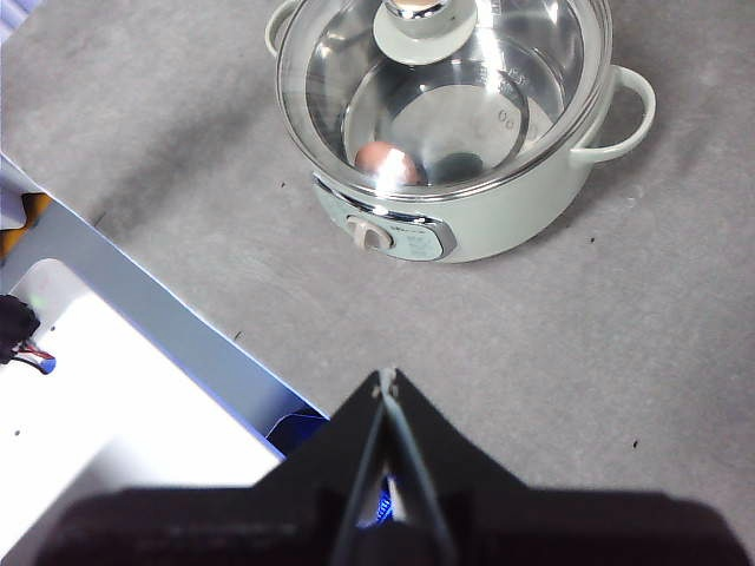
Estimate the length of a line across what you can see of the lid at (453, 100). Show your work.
Actual span ≈ 22.8 cm
Edges: (278, 100), (595, 100)
Apparent span = 595 − 278 = 317 px
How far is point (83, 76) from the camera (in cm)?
65.3
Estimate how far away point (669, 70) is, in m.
0.492
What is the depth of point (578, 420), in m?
0.414
